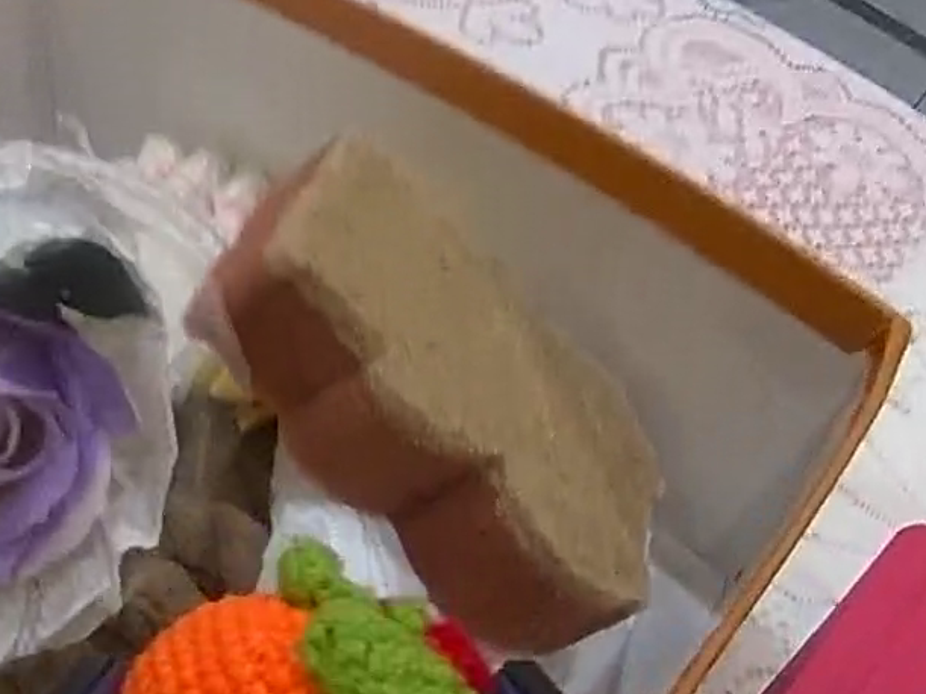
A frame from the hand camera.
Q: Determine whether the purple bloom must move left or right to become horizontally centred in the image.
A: right
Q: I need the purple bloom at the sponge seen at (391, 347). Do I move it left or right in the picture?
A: right
